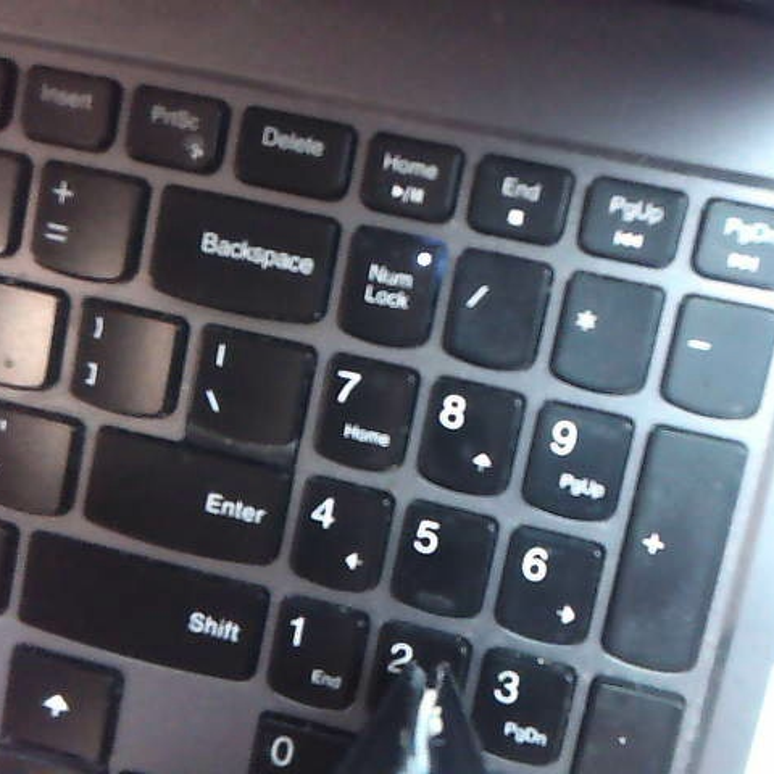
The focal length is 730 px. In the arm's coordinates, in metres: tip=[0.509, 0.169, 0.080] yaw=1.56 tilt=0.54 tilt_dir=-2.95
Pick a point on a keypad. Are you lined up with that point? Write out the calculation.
Keypad: at (449, 484)
Going straight down, the gripper lands at: (439, 635)
Gap right in the image ≈ 0.002 m
Gap up in the image ≈ 0.023 m
Image right, in the arm's axes = (cos(yaw), sin(yaw)) = (cos(1.56), sin(1.56)) = (0.011, 1.000)
Image up, in the arm's axes = (-sin(yaw), cos(yaw)) = (-1.000, 0.011)
Move = gap right · image right + gap up · image up = 0.002 · (0.011, 1.000) + 0.023 · (-1.000, 0.011) = (-0.023, 0.002) m
Target = tip + move = (0.509, 0.169) + (-0.023, 0.002) = (0.486, 0.171) m
Distance to move = √((-0.023)² + 0.002²) = 0.023 m
Lined up (within 0.02 m)? 0.023 ≥ 0.02, so no
